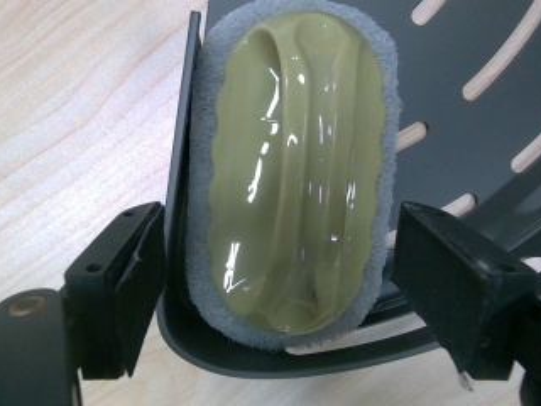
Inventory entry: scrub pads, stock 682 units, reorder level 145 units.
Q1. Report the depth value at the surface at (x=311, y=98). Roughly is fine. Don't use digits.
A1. Twelve centimetres.

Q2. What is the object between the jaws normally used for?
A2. It is normally used for scrubbing and cleaning surfaces.

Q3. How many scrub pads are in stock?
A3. There are 682 units of scrub pads in stock.

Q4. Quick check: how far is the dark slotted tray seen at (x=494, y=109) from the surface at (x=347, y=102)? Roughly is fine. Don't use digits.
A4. Nine centimetres.

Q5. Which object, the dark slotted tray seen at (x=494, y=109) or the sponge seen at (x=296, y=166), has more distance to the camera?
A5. The dark slotted tray.

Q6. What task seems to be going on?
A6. Picking up or placing a cleaning sponge.

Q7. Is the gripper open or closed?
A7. Open.

